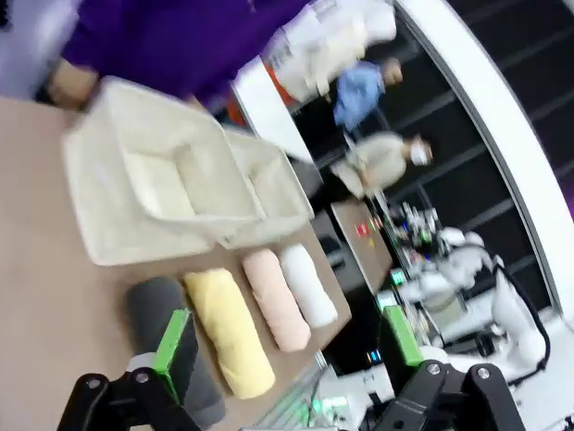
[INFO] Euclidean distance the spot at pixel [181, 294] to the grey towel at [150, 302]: 52 millimeters.
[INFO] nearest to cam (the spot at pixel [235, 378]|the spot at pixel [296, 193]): The spot at pixel [235, 378].
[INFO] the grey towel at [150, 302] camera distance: 392 millimeters.
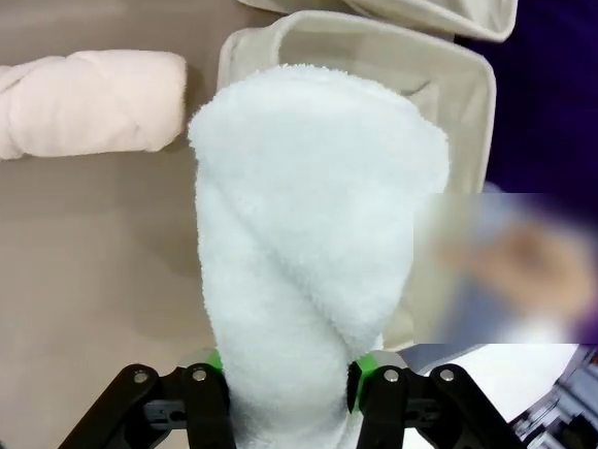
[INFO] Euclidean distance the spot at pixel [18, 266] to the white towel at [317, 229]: 329 millimeters.
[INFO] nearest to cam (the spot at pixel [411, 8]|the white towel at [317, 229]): The white towel at [317, 229].
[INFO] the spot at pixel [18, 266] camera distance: 279 millimeters.
